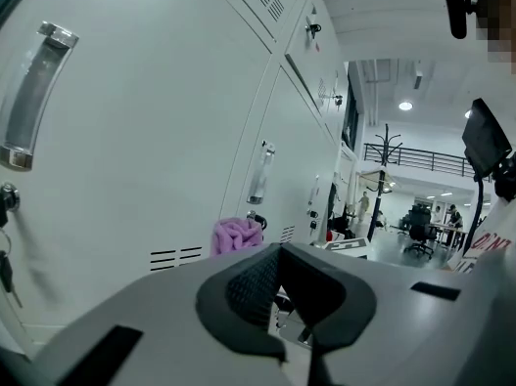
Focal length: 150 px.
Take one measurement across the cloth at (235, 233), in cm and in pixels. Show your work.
True size: about 7.3 cm
Opposite edges: (211, 239), (262, 227)
Size in pixels = sqrt((262 - 211)^2 + (239 - 227)^2) = 52 px
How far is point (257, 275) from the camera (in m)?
0.08
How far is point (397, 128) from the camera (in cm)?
495.5
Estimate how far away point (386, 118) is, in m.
5.08
